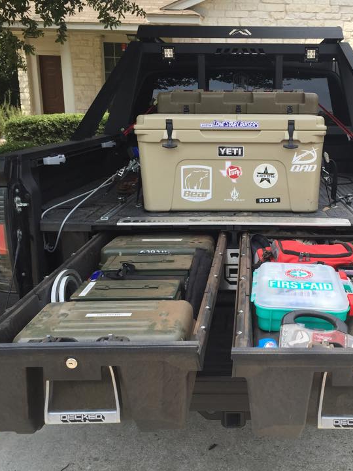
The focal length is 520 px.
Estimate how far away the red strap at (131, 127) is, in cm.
468.8
